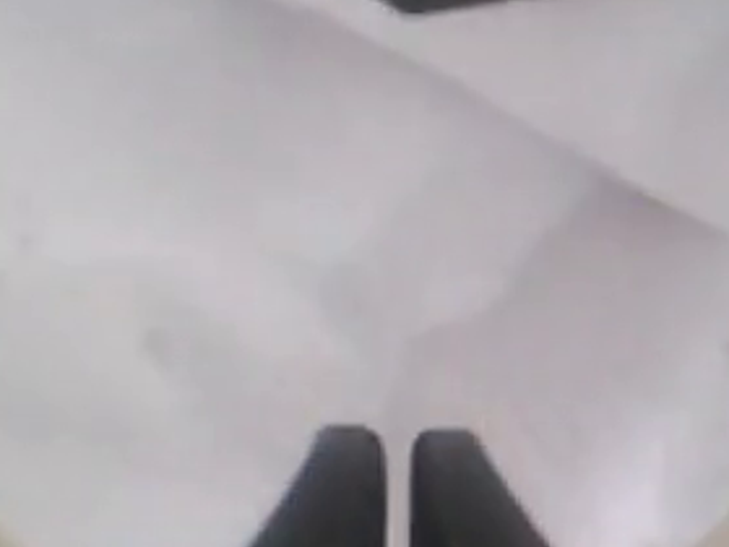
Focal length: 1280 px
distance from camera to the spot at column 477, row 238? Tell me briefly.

I'd say 21.5 cm.

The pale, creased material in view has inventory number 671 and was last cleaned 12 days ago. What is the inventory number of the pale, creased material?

The inventory number of the material is 671.

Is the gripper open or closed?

Nearly closed, with a narrow gap.

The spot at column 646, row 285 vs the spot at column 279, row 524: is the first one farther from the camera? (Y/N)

Y

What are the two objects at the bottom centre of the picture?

The gripper's fingers.

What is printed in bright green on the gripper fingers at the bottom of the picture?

Nothing; the fingers are plain and dark.

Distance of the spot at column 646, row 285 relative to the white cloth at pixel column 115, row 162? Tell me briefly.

It's about 9.3 cm.

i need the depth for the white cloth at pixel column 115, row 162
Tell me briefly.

I'd estimate 19.9 cm.

